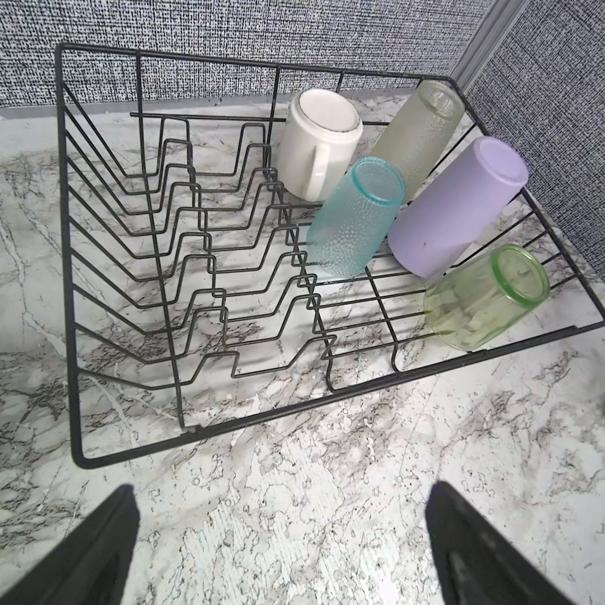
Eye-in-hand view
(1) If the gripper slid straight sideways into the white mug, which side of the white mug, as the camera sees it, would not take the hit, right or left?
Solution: right
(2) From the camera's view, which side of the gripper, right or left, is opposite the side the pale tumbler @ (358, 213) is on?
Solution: left
